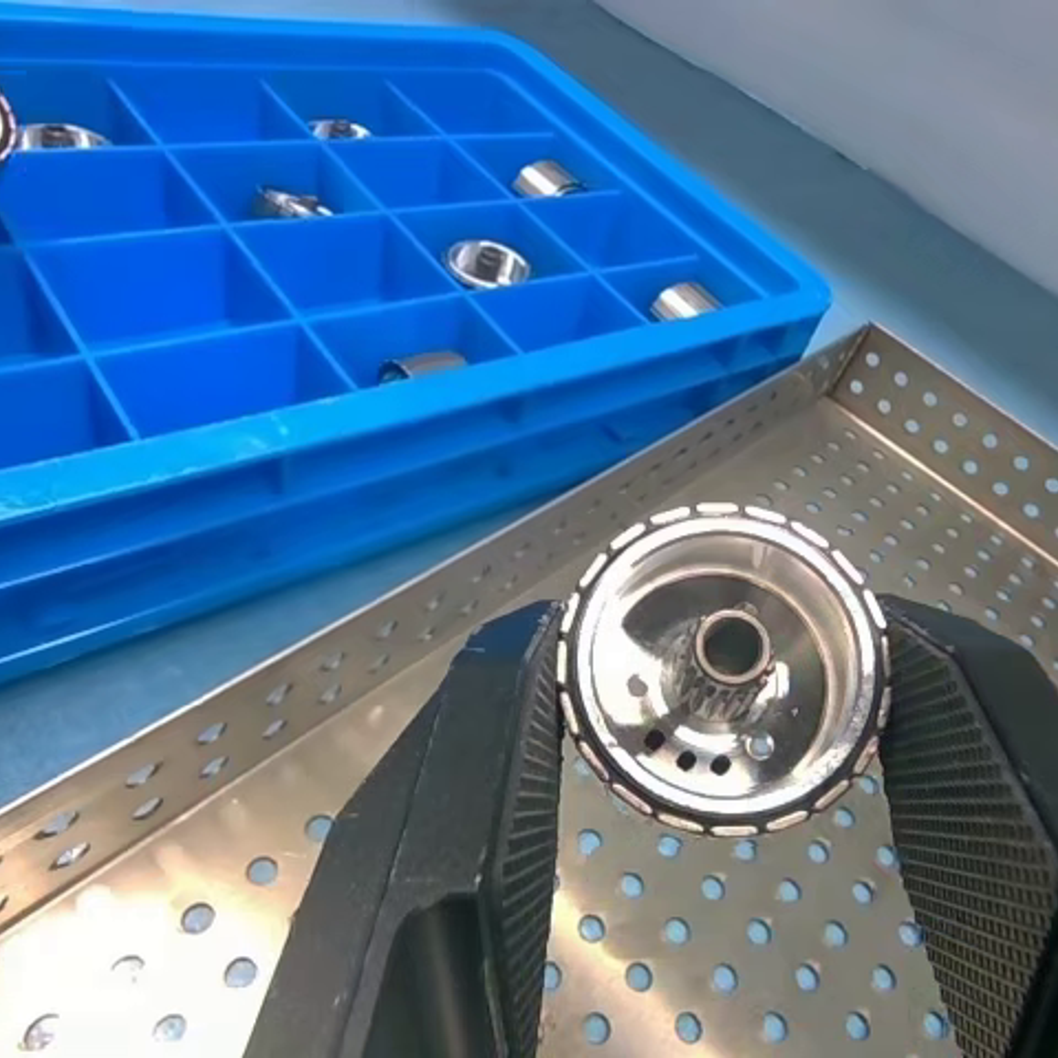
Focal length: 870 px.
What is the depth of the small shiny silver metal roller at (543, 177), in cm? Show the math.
Physical size ≈ 2.6 cm
Edge pixels: (514, 180), (571, 176)
Size in the image = sqrt((571 - 514)^2 + (180 - 176)^2) = 57 px
Depth = focal length * physical size / size in the image = 870 * 2.6 / 57 = 39.7 cm
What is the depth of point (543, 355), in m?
0.248
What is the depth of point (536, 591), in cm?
26.3
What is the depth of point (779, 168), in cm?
63.5
